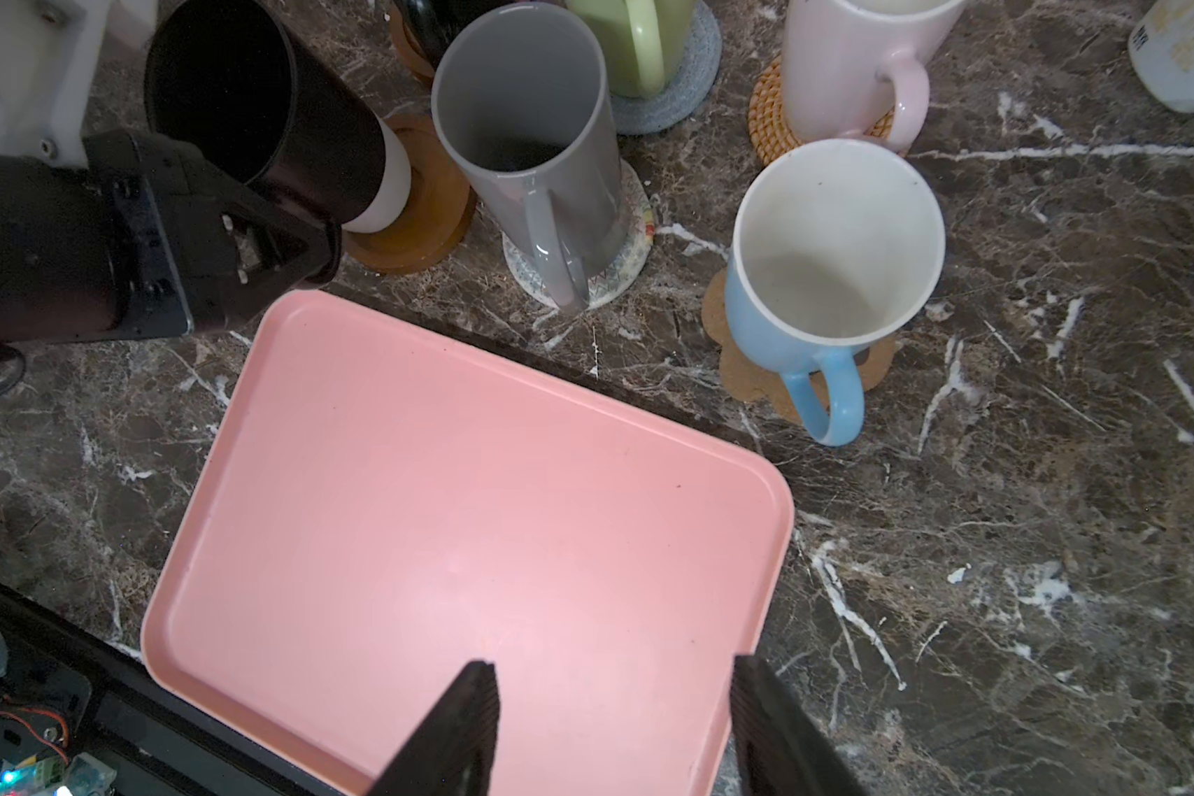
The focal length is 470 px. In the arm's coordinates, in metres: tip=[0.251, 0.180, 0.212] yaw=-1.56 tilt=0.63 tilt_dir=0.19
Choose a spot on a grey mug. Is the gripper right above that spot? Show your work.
Grey mug: pixel (525, 145)
Where the gripper would land: (658, 559)
Gap right in the picture ≈ -0.076 m
Gap up in the picture ≈ 0.233 m
Picture right, in the arm's axes = (cos(yaw), sin(yaw)) = (cos(-1.56), sin(-1.56)) = (0.011, -1.000)
Picture up, in the arm's axes = (-sin(yaw), cos(yaw)) = (1.000, 0.011)
Move = gap right × picture right + gap up × picture up = -0.076 × (0.011, -1.000) + 0.233 × (1.000, 0.011) = (0.232, 0.079) m
New position = tip + move = (0.251, 0.180) + (0.232, 0.079) = (0.483, 0.259) m
Length of the move = √(0.232² + 0.079²) = 0.245 m
Lined up (within 0.02 m)? 0.245 ≥ 0.02, so no
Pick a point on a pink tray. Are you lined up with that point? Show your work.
Pink tray: pixel (453, 509)
Where the gripper would land: (658, 559)
Gap right in the picture ≈ -0.135 m
Gap up in the picture ≈ 0.027 m
Picture right, in the arm's axes = (cos(yaw), sin(yaw)) = (cos(-1.56), sin(-1.56)) = (0.011, -1.000)
Picture up, in the arm's axes = (-sin(yaw), cos(yaw)) = (1.000, 0.011)
Move = gap right × picture right + gap up × picture up = -0.135 × (0.011, -1.000) + 0.027 × (1.000, 0.011) = (0.026, 0.135) m
New position = tip + move = (0.251, 0.180) + (0.026, 0.135) = (0.277, 0.315) m
Length of the move = √(0.026² + 0.135²) = 0.137 m
Lined up (within 0.02 m)? 0.137 ≥ 0.02, so no
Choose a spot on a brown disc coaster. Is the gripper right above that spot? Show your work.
Brown disc coaster: pixel (426, 219)
Where the gripper would land: (658, 559)
Gap right in the picture ≈ -0.162 m
Gap up in the picture ≈ 0.216 m
Picture right, in the arm's axes = (cos(yaw), sin(yaw)) = (cos(-1.56), sin(-1.56)) = (0.011, -1.000)
Picture up, in the arm's axes = (-sin(yaw), cos(yaw)) = (1.000, 0.011)
Move = gap right × picture right + gap up × picture up = -0.162 × (0.011, -1.000) + 0.216 × (1.000, 0.011) = (0.214, 0.164) m
New position = tip + move = (0.251, 0.180) + (0.214, 0.164) = (0.465, 0.344) m
Length of the move = √(0.214² + 0.164²) = 0.270 m
Lined up (within 0.02 m)? 0.270 ≥ 0.02, so no
